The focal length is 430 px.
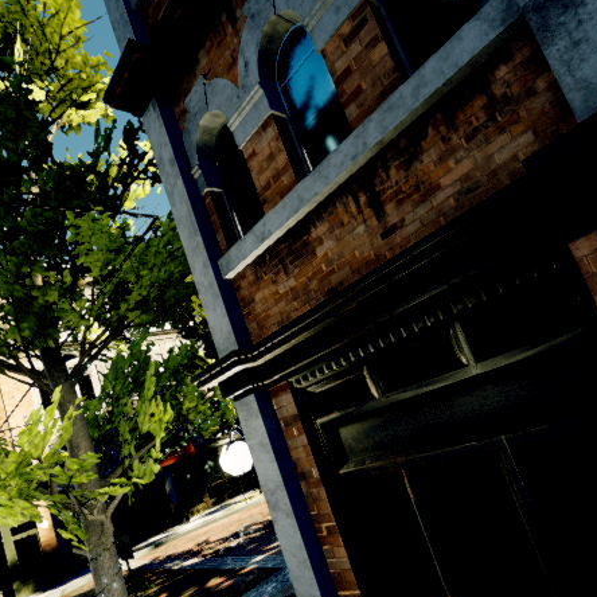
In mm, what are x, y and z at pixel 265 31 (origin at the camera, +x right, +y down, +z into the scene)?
(-209, -1885, 3314)

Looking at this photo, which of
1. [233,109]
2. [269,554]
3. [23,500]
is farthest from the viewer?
[269,554]

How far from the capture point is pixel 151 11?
14.6ft

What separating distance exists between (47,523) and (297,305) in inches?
788

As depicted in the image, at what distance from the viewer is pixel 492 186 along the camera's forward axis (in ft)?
7.05

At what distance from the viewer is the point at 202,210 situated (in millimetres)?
3984

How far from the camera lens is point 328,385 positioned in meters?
3.30

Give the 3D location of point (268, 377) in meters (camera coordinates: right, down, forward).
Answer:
(-0.23, 0.65, 3.48)

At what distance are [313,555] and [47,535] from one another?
64.0ft

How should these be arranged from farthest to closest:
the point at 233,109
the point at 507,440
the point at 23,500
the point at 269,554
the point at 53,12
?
1. the point at 269,554
2. the point at 53,12
3. the point at 23,500
4. the point at 233,109
5. the point at 507,440

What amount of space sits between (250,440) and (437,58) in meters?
2.94

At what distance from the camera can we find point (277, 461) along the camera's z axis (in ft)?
10.9

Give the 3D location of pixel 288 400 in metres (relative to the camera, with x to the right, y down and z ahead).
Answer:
(-0.07, 0.82, 3.40)

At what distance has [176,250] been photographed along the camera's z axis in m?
6.22

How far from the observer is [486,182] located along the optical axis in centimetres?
217

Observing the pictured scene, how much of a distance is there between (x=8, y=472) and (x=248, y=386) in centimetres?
205

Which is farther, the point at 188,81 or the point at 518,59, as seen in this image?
the point at 188,81

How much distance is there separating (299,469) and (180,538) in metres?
17.8

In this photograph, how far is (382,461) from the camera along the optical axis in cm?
291

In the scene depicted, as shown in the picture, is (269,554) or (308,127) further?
(269,554)

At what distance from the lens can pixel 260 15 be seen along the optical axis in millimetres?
3306

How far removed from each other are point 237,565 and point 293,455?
30.4 ft

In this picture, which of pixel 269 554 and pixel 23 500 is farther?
pixel 269 554
